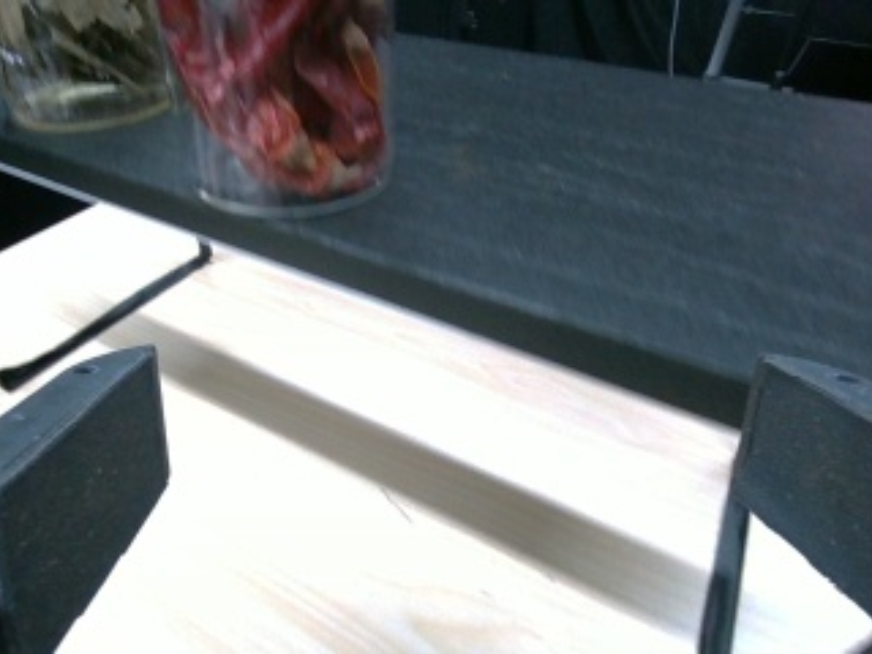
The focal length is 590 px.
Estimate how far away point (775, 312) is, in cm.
13.3
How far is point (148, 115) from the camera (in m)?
0.229
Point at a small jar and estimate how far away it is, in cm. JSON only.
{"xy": [282, 61], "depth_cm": 14.6}
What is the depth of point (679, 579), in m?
0.310
